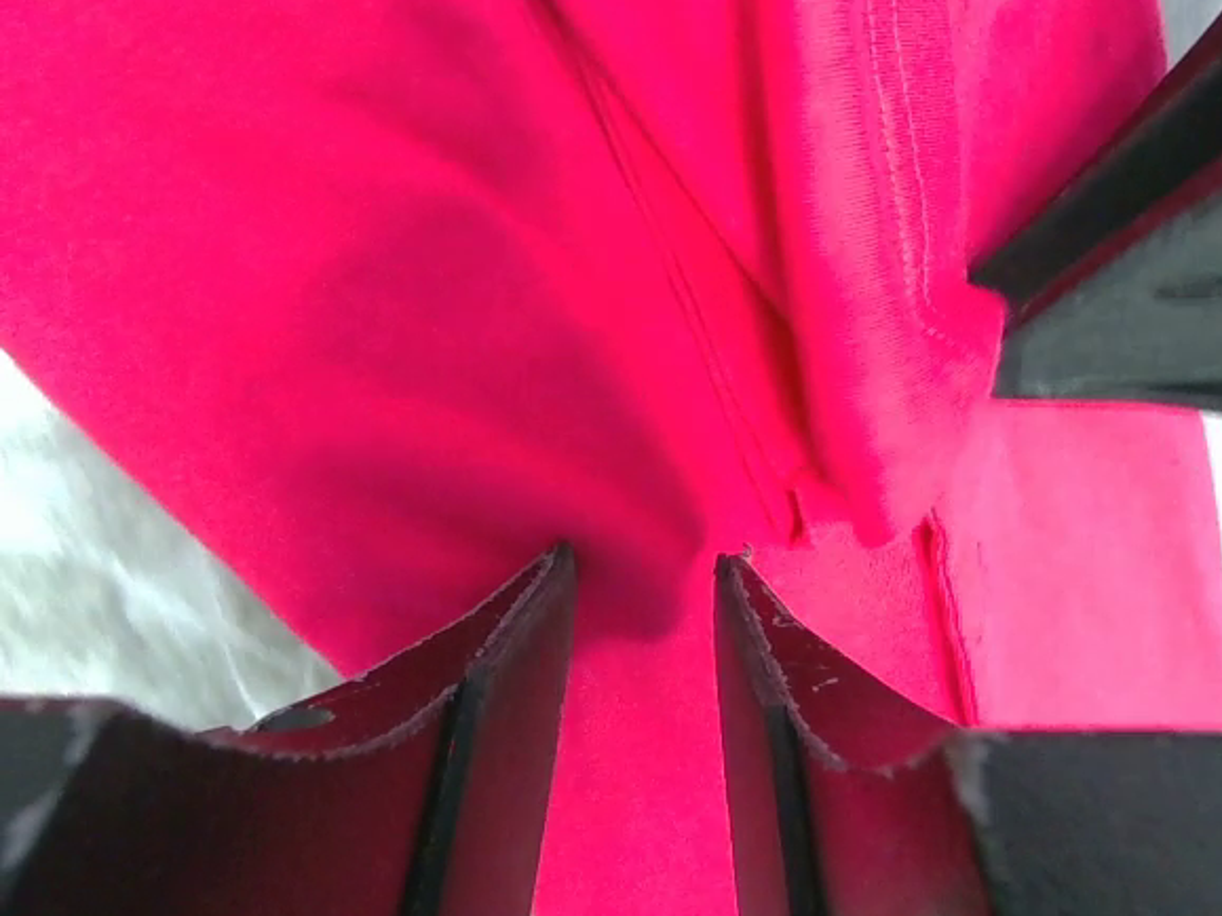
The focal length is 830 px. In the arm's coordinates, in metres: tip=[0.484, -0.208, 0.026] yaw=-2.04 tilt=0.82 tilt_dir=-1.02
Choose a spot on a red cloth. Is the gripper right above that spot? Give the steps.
Red cloth: at (433, 271)
Where the gripper would land: (634, 566)
Offset right in the picture ~ -0.033 m
Offset up in the picture ~ 0.053 m
Picture right, in the arm's axes = (cos(yaw), sin(yaw)) = (cos(-2.04), sin(-2.04)) = (-0.452, -0.892)
Picture up, in the arm's axes = (-sin(yaw), cos(yaw)) = (0.892, -0.452)
Move = offset right * picture right + offset up * picture up = -0.033 * (-0.452, -0.892) + 0.053 * (0.892, -0.452) = (0.062, 0.005) m
New position = tip + move = (0.484, -0.208) + (0.062, 0.005) = (0.546, -0.203) m
Length of the move = sqrt(0.062**2 + 0.005**2) = 0.062 m
Lined up (within 0.02 m)? 0.062 >= 0.02, so no
